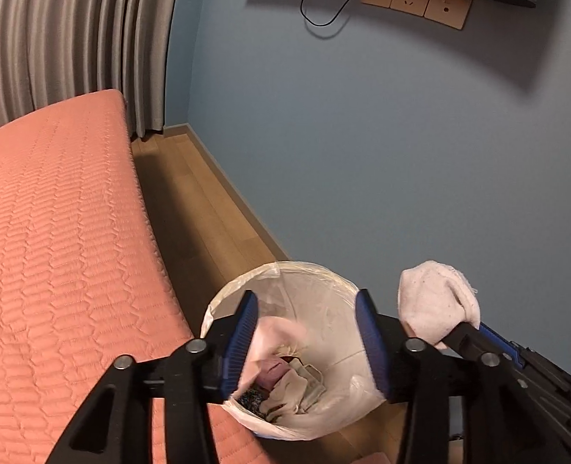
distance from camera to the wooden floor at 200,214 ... 112.1 centimetres
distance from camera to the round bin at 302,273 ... 38.0 centimetres
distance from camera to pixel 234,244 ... 103.9 centimetres
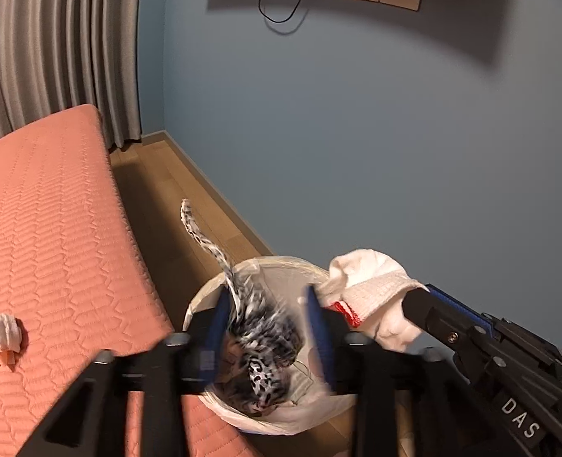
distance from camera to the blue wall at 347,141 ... 53.9 centimetres
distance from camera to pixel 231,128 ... 88.4 centimetres
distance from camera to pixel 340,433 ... 56.2 centimetres
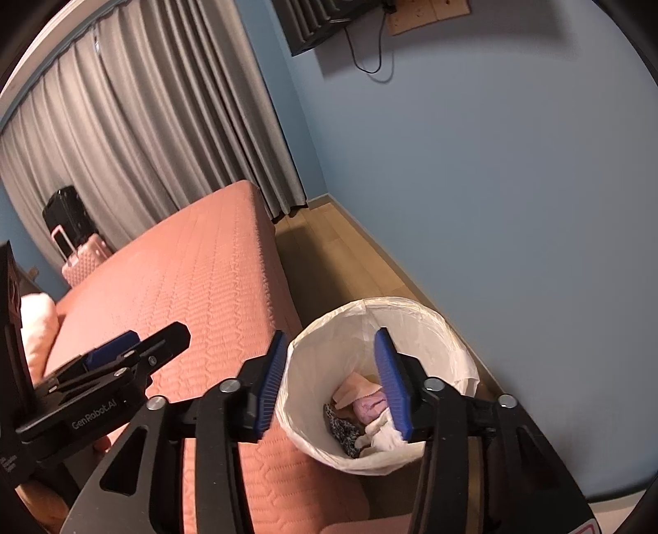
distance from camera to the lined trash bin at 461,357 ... 25.9 centimetres
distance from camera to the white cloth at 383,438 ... 33.8 centimetres
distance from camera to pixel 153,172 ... 134.0 centimetres
